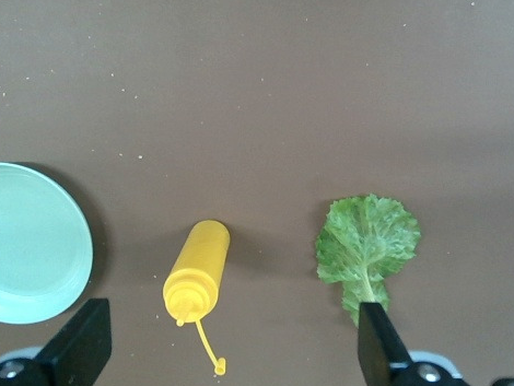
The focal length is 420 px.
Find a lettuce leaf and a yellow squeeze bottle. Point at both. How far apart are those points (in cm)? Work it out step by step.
Lettuce leaf: at (369, 236), depth ≈ 47.0 cm
Yellow squeeze bottle: at (191, 285), depth ≈ 35.1 cm
Offset across the image ≈ 17.7 cm
Depth offset = 47.0 - 35.1 = 11.9 cm
Distance = √(offset across the image² + depth offset²) = √(17.7² + 11.9²) = 21.3 cm
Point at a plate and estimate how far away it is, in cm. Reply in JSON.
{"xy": [9, 250], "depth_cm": 50.9}
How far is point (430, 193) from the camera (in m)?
0.481
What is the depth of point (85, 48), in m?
0.463
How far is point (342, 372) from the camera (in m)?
0.530
